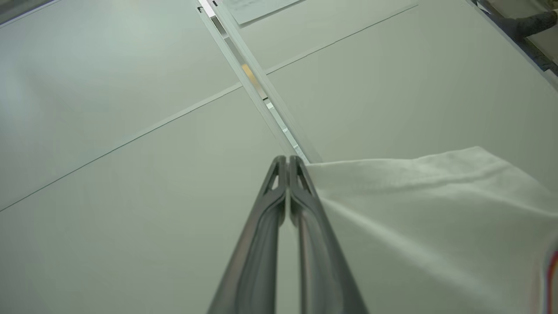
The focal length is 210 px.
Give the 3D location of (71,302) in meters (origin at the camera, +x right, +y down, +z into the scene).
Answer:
(-0.565, 0.417, 0.534)

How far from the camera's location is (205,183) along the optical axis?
0.624 meters

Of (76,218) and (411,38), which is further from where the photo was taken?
(411,38)

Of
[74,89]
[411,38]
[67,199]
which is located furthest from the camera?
[411,38]

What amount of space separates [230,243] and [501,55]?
116.0cm

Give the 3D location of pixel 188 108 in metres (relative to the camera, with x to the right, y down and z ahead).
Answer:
(-0.293, -0.135, 0.685)

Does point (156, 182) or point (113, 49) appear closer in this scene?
point (156, 182)

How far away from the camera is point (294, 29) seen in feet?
2.611

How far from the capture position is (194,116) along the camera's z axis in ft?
2.228

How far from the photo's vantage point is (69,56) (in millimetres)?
724

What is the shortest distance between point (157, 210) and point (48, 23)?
2.856 ft

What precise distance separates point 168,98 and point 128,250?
0.470 meters

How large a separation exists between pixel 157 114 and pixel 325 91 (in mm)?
560

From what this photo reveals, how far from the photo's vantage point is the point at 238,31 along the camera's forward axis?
0.700 meters

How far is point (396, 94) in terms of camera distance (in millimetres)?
713

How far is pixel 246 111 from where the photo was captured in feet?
2.251

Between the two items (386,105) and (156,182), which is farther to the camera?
(386,105)

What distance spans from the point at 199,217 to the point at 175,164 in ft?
0.576

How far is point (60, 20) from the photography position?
766 millimetres

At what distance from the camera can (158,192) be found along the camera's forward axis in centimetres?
61.6

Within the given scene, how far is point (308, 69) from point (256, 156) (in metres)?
0.366

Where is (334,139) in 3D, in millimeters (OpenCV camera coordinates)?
(176, -32, 668)

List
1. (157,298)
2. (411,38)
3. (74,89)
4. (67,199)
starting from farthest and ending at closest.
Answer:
(411,38) > (74,89) > (67,199) > (157,298)
